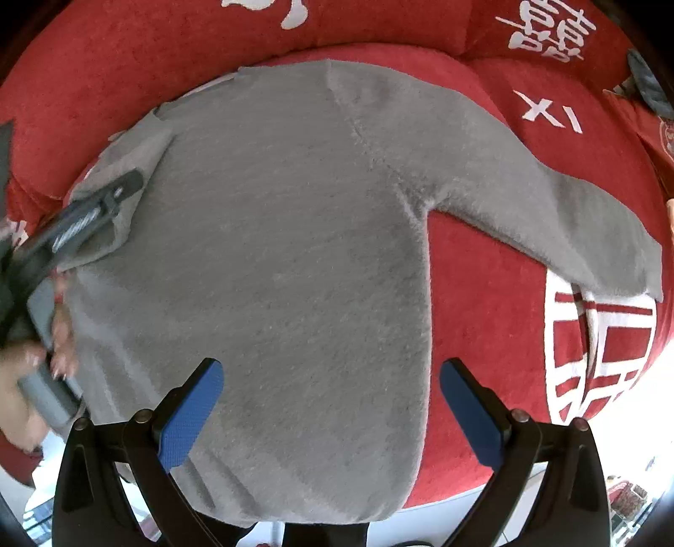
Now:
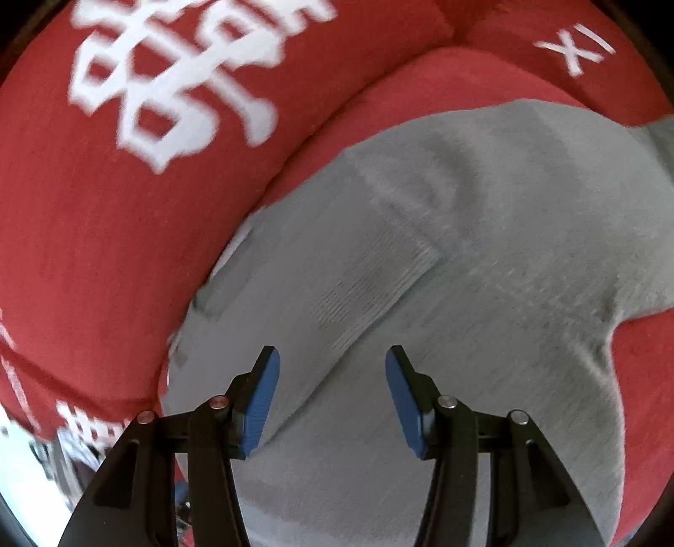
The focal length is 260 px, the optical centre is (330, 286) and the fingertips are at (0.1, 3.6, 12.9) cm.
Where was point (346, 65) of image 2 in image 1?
[368, 19]
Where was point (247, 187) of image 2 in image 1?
[257, 48]
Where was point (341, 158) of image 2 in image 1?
[323, 63]
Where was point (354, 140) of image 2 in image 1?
[339, 58]
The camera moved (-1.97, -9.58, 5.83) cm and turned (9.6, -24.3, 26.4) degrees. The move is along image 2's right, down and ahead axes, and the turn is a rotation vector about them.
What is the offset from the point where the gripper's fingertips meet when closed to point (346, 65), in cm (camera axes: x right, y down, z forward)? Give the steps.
In image 1: (368, 19)
Lens distortion: too large to triangulate
Depth: about 15.0 cm
Right of the camera: about 1.3 cm
Down from the camera: about -17.6 cm
Offset = (right, down, depth) - fingertips = (1.3, -17.6, 15.0) - (0.1, 3.6, 12.9) = (1.2, -21.2, 2.1) cm
Between the fingers? no
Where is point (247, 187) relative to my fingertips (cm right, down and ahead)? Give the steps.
In image 1: (257, 48)
Lens distortion: too large to triangulate
Depth: about 19.8 cm
Right of the camera: about -7.0 cm
Down from the camera: about -8.3 cm
Offset = (right, down, depth) - fingertips = (-7.0, -8.3, 19.8) - (0.1, 3.6, 12.9) = (-7.1, -11.9, 6.9) cm
Between the fingers? no
